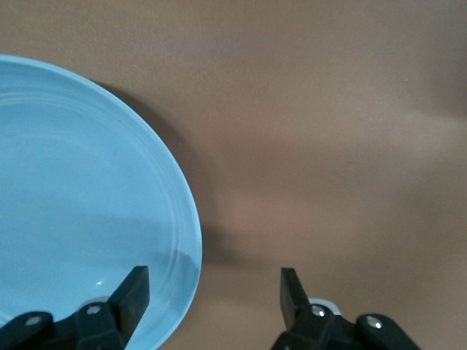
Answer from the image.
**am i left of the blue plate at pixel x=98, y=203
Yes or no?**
No.

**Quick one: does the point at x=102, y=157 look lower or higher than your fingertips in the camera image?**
Higher.

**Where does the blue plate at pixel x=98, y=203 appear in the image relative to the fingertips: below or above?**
Above.

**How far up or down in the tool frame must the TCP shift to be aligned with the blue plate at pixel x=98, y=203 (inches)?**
up: 1.6

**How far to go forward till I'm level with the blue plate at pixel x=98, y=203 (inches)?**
0.6

